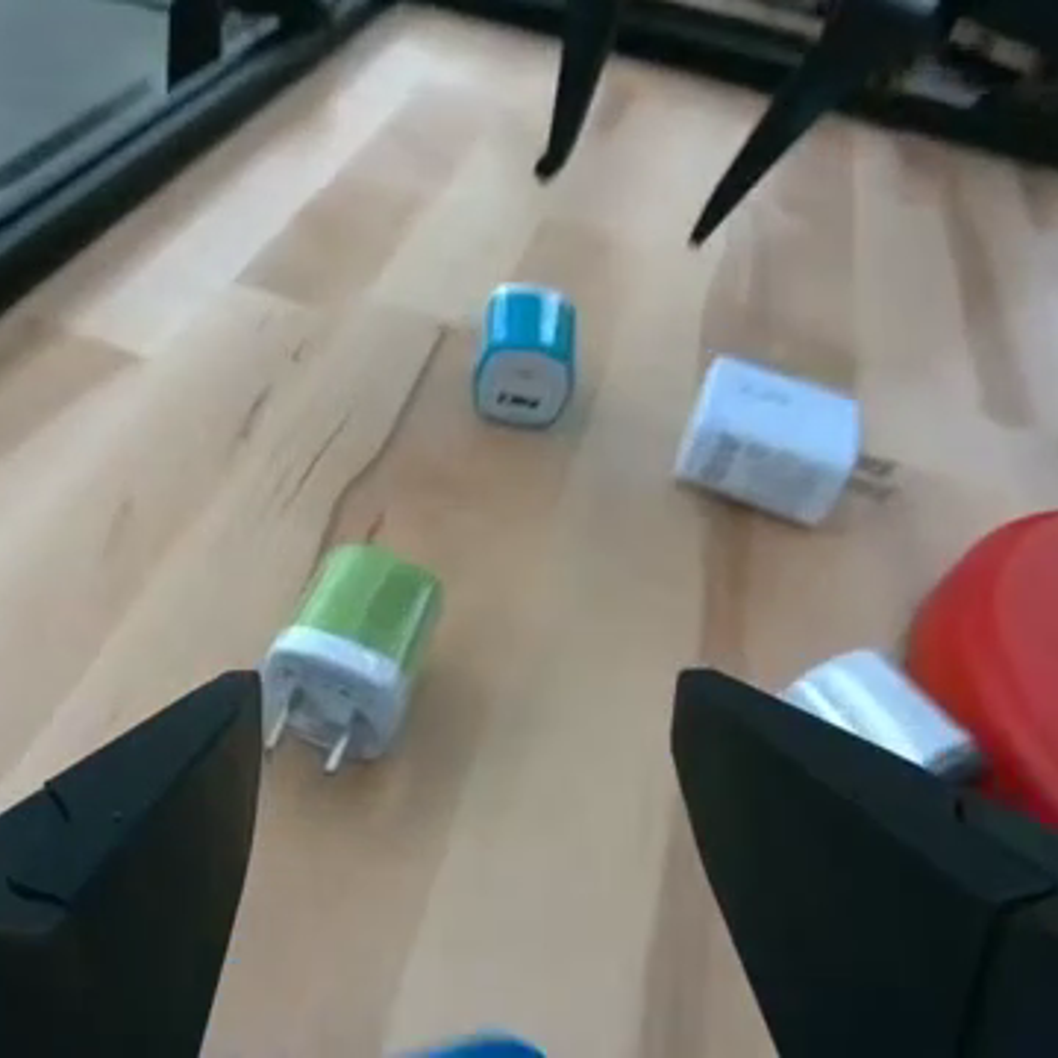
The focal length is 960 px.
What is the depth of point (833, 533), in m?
0.276
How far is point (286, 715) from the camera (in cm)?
19.5
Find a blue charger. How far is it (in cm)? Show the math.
Location: (521, 368)
Edges: (515, 425), (541, 289)
Size in the image = √((541 - 515)² + (425 - 289)²) = 138 px
True size ≈ 4.1 cm
Distance from the camera = focal length × true size / size in the image = 960 × 4.1 / 138 = 28.5 cm
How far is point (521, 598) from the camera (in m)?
0.242
